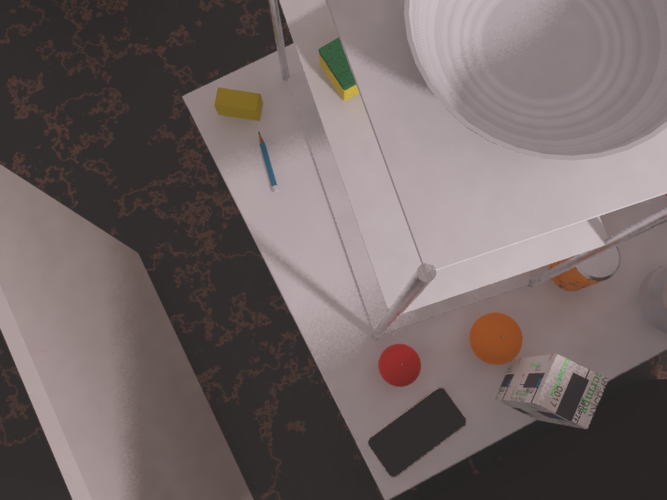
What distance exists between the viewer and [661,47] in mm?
456

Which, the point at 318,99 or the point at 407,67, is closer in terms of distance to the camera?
the point at 407,67

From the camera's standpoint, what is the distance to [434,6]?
0.46m

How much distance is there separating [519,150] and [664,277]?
750 mm

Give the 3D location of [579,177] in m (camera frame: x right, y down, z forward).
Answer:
(0.162, -0.048, 0.459)

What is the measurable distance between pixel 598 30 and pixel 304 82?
718mm

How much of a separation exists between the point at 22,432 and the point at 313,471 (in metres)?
0.74

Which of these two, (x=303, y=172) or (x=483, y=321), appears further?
(x=303, y=172)

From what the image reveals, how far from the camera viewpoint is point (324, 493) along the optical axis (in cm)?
172.6

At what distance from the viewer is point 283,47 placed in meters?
1.04

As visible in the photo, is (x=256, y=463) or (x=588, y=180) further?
(x=256, y=463)

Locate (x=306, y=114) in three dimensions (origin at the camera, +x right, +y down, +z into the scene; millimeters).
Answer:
(-44, -219, 1132)

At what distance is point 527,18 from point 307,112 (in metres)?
0.68

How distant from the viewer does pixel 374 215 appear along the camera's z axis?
2.552 ft

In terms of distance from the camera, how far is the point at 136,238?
1849 mm

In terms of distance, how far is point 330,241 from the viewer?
1100mm

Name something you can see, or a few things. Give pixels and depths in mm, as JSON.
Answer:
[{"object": "phone", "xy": [416, 432], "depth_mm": 1037}, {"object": "box", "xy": [553, 390], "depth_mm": 839}]

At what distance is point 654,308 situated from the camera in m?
1.04
